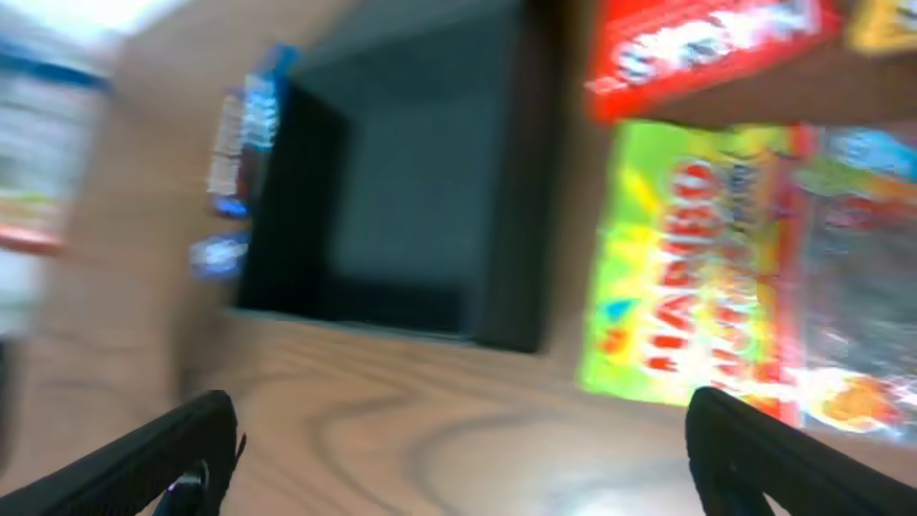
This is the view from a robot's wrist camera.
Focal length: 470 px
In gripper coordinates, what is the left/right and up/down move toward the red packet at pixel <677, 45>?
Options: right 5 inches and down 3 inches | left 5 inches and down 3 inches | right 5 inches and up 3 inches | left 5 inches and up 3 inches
right 5 inches and up 3 inches
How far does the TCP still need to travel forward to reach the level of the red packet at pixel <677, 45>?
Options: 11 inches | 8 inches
8 inches
